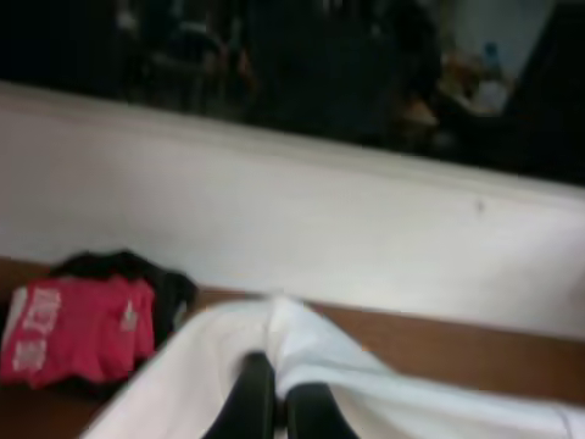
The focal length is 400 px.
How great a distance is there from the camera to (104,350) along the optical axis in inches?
24.84

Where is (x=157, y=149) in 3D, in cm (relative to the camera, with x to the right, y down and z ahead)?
(-25.9, -13.5, 75.6)

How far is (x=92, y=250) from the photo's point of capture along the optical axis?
87.3cm

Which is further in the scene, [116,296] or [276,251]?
[276,251]

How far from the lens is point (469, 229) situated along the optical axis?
88.8cm

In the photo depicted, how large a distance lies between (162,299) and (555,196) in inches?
33.38

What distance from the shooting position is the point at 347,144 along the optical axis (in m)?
0.790

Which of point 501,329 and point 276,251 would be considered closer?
point 276,251

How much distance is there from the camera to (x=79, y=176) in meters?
0.777

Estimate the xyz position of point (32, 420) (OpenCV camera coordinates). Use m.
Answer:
(-0.407, 0.313, 0.604)

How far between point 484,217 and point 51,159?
35.55 inches

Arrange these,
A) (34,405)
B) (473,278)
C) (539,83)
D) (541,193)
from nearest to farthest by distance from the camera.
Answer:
(34,405), (539,83), (541,193), (473,278)

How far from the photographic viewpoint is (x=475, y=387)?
0.857 meters

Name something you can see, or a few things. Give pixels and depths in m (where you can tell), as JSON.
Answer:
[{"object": "large white thin-fabric T-shirt", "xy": [383, 396]}, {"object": "white wall", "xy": [258, 209], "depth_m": 0.835}]

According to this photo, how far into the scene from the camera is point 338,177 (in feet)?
2.642

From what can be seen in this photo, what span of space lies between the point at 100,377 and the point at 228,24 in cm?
62.0

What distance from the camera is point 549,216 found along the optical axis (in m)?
0.876

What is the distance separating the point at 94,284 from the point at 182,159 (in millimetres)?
283
